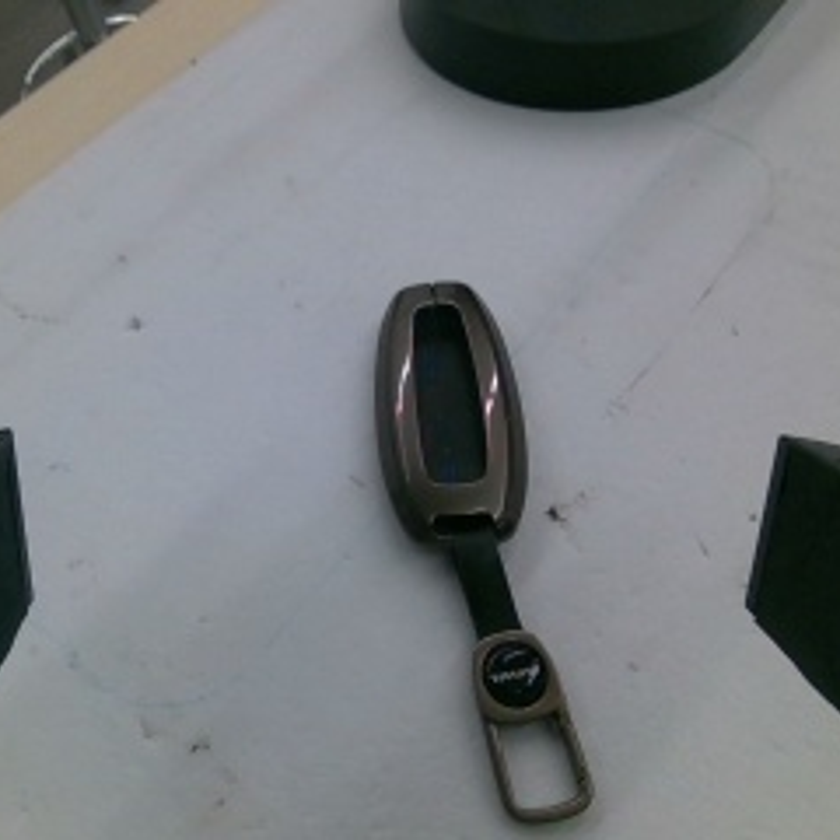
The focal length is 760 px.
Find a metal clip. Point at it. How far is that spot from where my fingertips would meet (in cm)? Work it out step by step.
Where the fingertips would meet: pixel (376, 470), depth ≈ 11.4 cm
Metal clip: pixel (519, 691), depth ≈ 18.6 cm
Ahead = object depth - fingertip depth = 18.6 - 11.4 = 7.2 cm
Right of the fingertips ≈ 4.1 cm
Down from the fingertips ≈ 5.9 cm
Distance = sqrt(ahead^2 + right^2 + down^2) = sqrt(7.2^2 + 4.1^2 + 5.9^2) = 10.2 cm
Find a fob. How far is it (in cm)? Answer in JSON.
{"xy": [453, 446], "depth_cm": 21.6}
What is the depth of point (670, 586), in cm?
20.2
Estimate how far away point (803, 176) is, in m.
0.266
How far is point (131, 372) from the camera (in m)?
0.263
